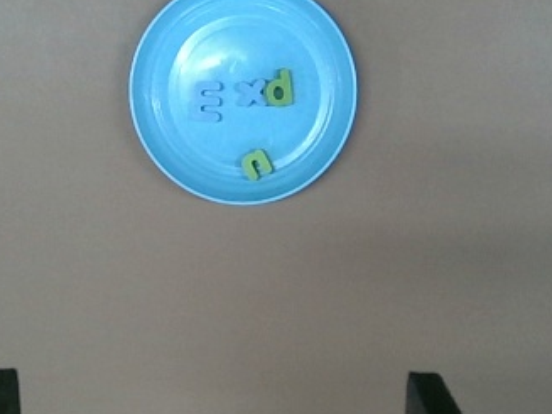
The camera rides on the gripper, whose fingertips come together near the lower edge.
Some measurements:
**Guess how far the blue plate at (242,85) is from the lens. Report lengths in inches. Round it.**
23 in

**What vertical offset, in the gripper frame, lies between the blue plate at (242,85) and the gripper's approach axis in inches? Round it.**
up: 4 in

